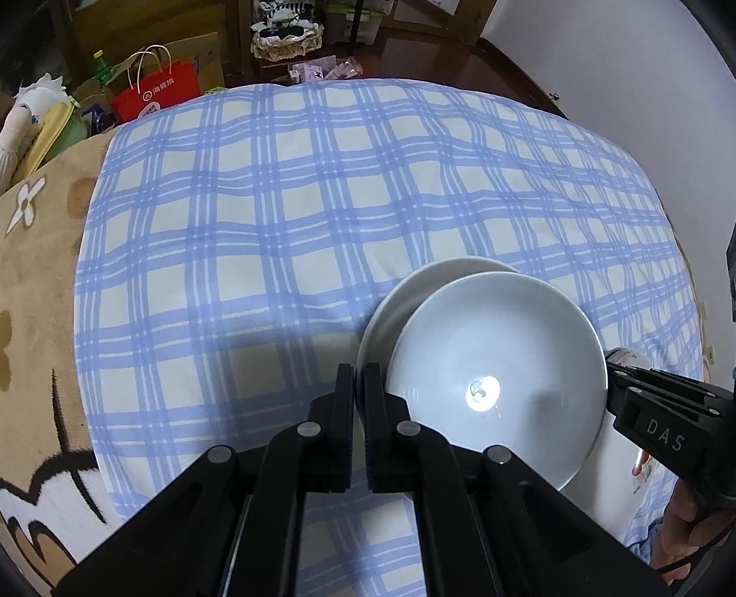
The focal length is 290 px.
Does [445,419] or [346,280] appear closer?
[445,419]

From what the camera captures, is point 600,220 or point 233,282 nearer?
point 233,282

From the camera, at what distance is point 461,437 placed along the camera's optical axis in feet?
0.473

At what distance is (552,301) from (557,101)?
1.740 m

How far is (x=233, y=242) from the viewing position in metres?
0.174

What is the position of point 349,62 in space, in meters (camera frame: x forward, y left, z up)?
(0.753, 0.059, 0.818)

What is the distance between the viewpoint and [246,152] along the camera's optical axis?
0.198 metres

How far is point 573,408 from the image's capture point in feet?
0.414

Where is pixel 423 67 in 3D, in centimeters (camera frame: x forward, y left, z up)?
(108.6, -28.5, 115.7)

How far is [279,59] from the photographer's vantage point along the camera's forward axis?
0.718 meters

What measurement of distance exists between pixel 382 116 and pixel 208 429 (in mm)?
276

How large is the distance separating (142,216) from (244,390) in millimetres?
148

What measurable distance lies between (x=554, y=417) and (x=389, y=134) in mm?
247

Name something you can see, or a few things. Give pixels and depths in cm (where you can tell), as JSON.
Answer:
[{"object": "tan flowered blanket", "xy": [33, 284]}, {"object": "plate", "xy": [441, 270], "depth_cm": 15.5}, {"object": "bowl", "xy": [497, 359], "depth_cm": 15.3}, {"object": "red bag", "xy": [155, 92], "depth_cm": 42.4}]

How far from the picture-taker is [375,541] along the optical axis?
0.437 feet

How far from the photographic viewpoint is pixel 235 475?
0.060m

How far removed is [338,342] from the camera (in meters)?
0.168
